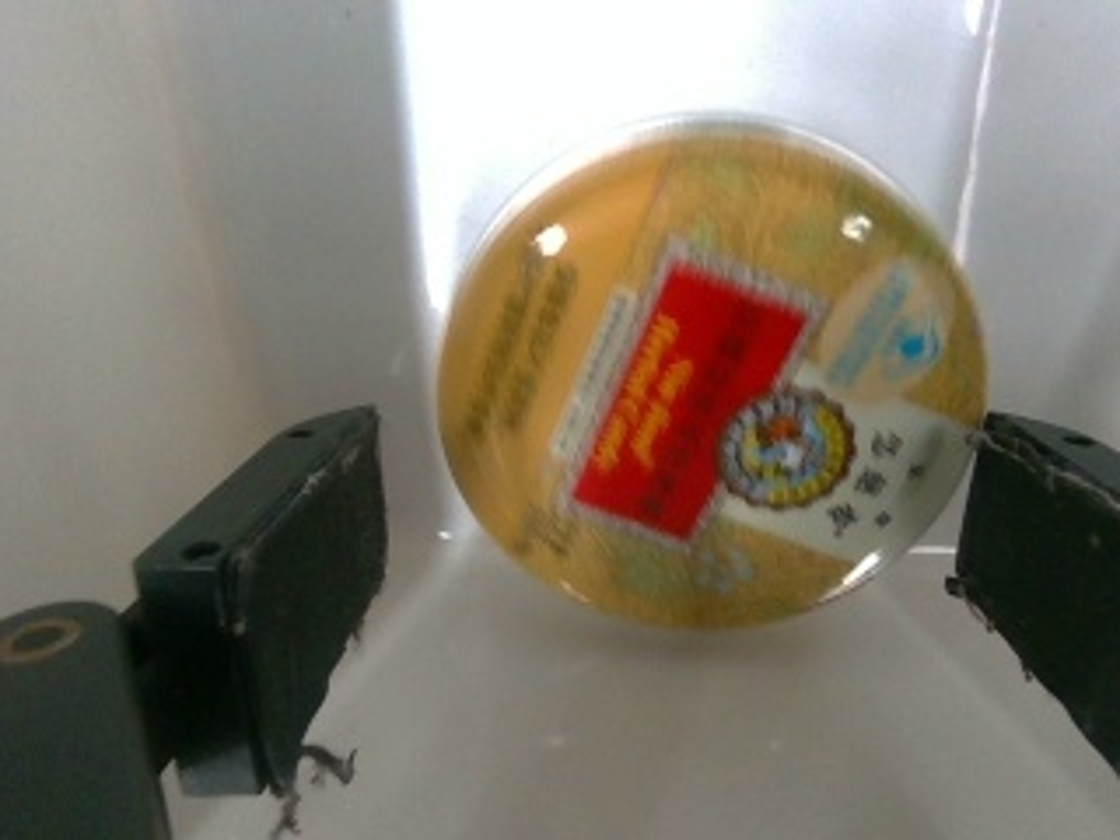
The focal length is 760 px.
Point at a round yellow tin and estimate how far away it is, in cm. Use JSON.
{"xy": [712, 365], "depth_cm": 9.2}
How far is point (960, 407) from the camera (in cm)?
9.5
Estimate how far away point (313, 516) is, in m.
0.079
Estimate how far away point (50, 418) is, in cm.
13.2
